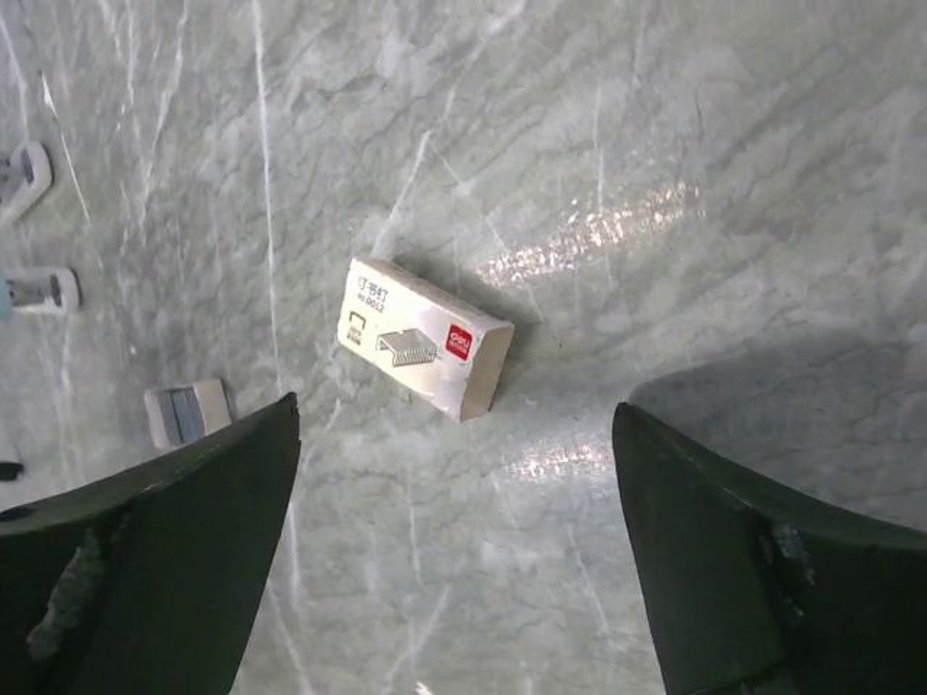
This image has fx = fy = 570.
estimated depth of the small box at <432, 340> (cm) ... 16.7
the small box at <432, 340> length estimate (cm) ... 5.6
